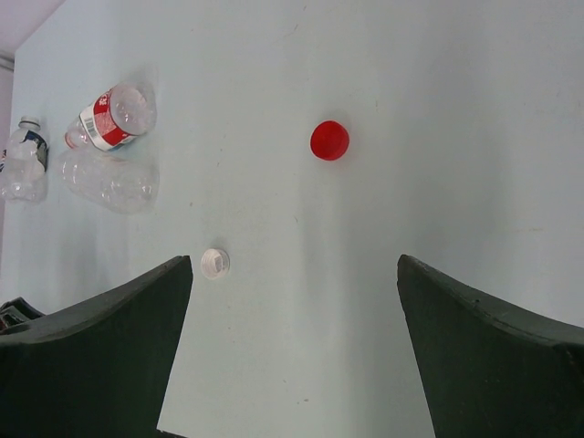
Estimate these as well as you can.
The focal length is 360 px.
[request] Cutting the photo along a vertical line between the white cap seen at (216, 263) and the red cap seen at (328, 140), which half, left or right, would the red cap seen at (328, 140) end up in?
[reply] right
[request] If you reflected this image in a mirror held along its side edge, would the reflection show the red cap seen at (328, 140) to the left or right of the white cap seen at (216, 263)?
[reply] left
